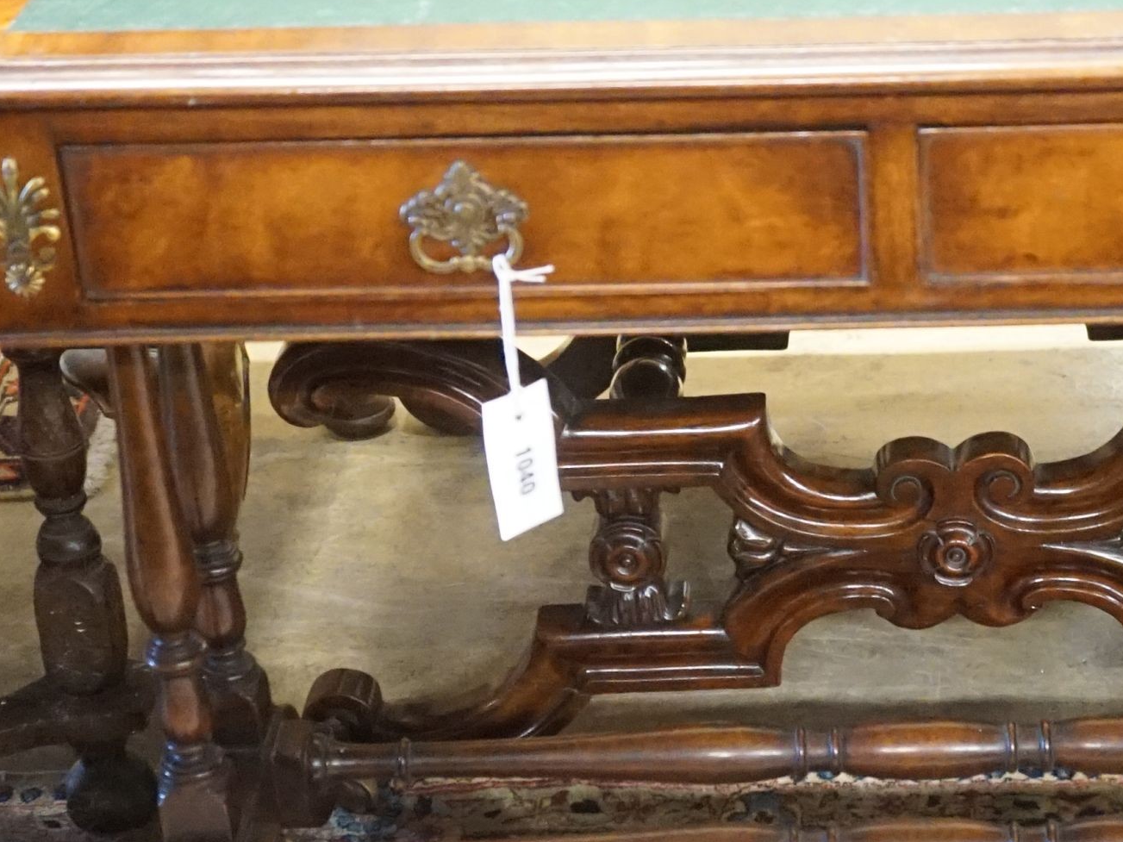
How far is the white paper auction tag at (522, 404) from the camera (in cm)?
195.8
